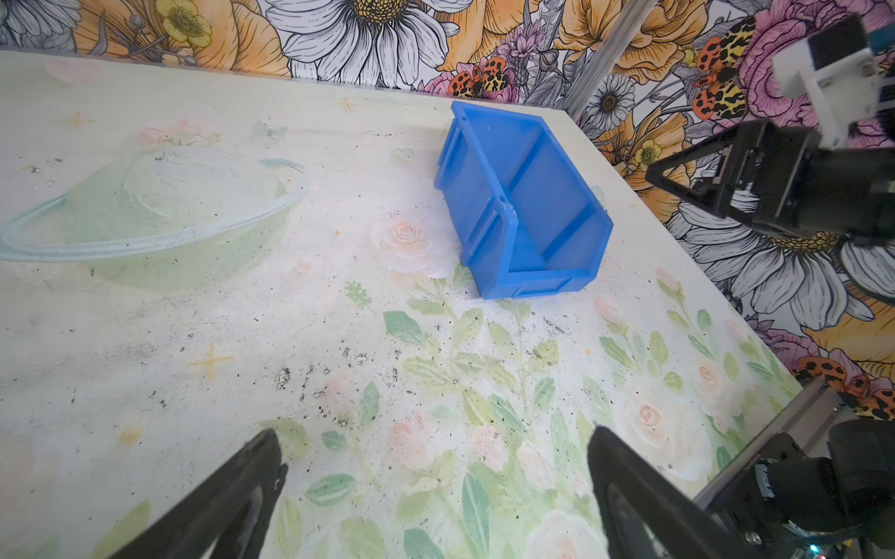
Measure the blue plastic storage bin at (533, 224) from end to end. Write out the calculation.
Real size ≈ 27.0 cm
Opposite edges: (452, 104), (567, 291)
Size in pixels = √((567 − 452)² + (291 − 104)²) = 220 px
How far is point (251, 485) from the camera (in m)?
0.08
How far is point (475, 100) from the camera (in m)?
0.69
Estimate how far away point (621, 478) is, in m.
0.08
